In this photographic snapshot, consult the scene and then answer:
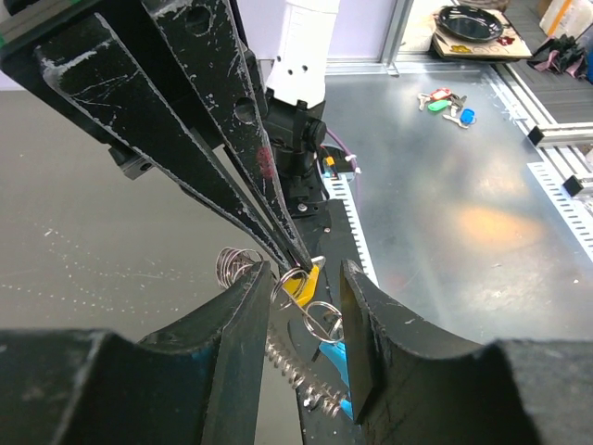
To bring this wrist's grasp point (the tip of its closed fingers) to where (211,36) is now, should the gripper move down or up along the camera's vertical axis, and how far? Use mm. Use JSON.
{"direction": "up", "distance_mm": 73}

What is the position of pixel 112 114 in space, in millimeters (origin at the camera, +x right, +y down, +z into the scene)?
(-54, -31, 103)

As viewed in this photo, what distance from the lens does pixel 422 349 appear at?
0.207 feet

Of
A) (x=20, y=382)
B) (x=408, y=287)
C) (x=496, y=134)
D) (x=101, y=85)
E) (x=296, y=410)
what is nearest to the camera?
(x=20, y=382)

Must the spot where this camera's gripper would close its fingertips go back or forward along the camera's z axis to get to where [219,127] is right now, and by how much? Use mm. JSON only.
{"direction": "back", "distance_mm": 27}

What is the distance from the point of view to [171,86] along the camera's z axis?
11.2cm

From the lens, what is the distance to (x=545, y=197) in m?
0.607

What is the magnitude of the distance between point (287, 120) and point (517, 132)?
50.0 cm

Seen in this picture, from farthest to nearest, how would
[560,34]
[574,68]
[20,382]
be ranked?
[560,34]
[574,68]
[20,382]

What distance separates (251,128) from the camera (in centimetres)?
12.8

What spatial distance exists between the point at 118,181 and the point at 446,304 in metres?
0.512

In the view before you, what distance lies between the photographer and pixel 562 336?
18.42 inches

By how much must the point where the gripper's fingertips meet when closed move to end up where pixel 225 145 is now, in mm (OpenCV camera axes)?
(-28, -47, -19)

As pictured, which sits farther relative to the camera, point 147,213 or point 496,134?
point 496,134

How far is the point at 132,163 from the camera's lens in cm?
16.5

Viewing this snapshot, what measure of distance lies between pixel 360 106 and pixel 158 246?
17.87 inches

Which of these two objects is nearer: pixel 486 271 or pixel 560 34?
pixel 486 271

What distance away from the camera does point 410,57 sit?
81.4cm

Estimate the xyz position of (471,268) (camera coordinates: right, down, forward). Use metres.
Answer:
(0.244, 0.065, 0.516)

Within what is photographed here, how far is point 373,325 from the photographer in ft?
0.270

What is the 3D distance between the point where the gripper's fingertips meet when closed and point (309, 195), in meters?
0.410

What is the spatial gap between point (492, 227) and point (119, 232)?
55.7cm

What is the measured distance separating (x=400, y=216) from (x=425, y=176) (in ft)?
0.336

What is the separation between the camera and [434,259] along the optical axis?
52.0cm

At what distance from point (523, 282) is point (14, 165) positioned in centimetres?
78.3

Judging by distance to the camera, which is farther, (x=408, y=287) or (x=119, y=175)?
(x=119, y=175)

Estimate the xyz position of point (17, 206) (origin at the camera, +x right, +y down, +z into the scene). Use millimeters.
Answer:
(-410, -24, 516)
